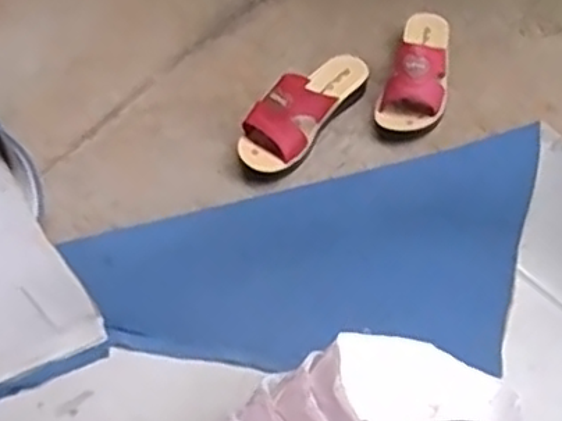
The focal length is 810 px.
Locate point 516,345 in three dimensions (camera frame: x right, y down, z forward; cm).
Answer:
(26.1, 15.0, 87.5)

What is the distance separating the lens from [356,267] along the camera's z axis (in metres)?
0.922

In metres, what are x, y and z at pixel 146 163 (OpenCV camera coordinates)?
(-0.169, -0.061, 1.065)

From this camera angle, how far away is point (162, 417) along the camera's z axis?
2.865 ft

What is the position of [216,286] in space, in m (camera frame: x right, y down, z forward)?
(-0.071, 0.086, 0.931)

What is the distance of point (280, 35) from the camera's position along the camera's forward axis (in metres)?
1.179

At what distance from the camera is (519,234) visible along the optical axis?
0.920 m

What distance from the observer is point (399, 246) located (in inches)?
36.24

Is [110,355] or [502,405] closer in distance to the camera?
[502,405]

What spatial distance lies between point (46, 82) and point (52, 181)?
0.184 meters

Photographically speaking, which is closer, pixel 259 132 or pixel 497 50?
pixel 259 132

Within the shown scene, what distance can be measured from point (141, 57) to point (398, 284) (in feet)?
1.710

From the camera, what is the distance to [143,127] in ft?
3.625

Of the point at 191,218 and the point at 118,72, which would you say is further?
the point at 118,72

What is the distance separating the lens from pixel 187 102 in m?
1.134

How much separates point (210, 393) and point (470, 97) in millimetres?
536

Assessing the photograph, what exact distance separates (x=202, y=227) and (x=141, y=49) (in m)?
0.365

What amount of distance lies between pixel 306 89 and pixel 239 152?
118mm

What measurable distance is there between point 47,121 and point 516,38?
0.668m

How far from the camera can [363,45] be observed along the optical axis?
3.824ft

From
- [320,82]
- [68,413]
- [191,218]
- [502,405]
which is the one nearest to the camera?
[502,405]

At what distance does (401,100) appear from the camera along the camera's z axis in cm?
105.6

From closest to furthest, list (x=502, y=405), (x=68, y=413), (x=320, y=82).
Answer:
(x=502, y=405)
(x=68, y=413)
(x=320, y=82)
